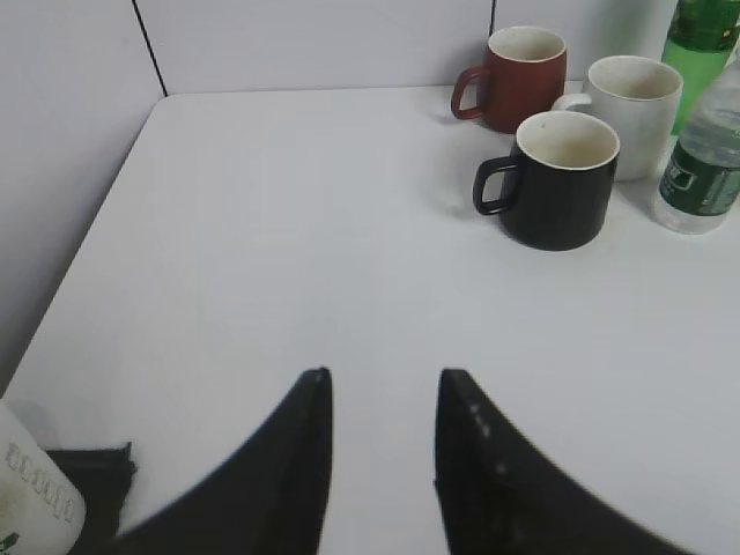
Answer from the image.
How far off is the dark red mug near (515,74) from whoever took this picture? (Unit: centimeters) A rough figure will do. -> 56 centimeters
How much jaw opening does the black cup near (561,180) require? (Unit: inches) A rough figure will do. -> 4 inches
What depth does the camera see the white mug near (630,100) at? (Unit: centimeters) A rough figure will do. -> 50 centimeters
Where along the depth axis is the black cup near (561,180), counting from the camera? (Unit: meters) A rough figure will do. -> 0.44 meters
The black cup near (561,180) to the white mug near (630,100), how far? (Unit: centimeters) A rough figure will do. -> 13 centimeters
